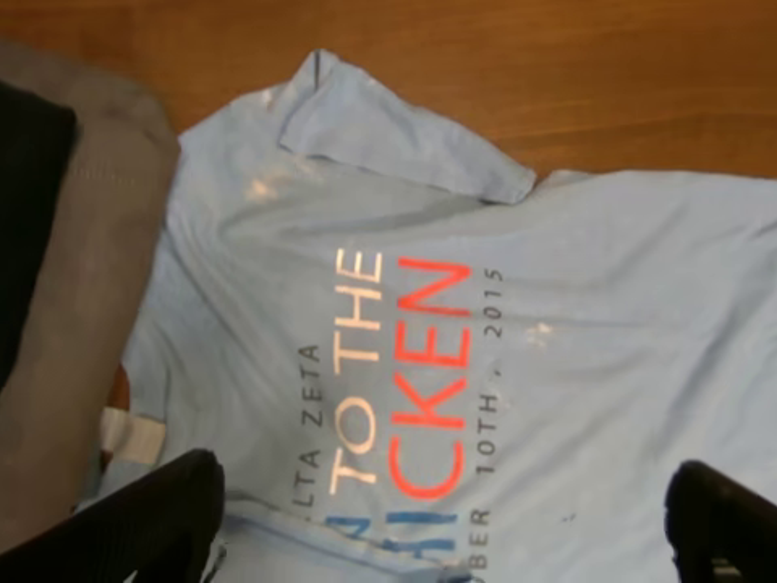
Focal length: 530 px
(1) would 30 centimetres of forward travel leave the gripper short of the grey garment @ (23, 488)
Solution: No.
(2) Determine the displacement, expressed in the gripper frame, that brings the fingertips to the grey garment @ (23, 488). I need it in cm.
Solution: 22.6 centimetres to the left, then 14.4 centimetres down, then 13.2 centimetres forward.
